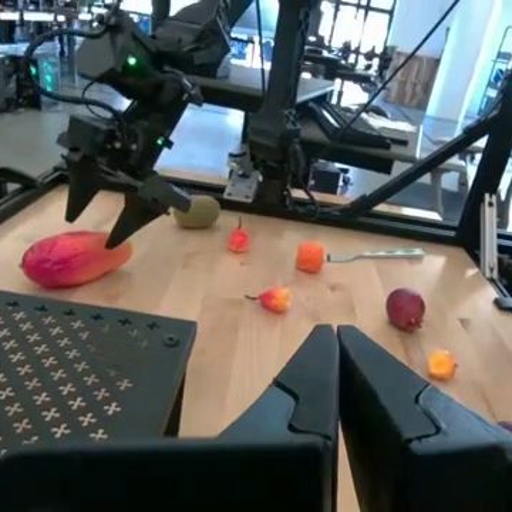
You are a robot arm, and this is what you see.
Please, the length of the fruit located at (68, 258) (millimeters)?
around 119 millimeters

Could you tell me whether the fruit located at (68, 258) would fit into a gap 120 millimeters wide?
yes

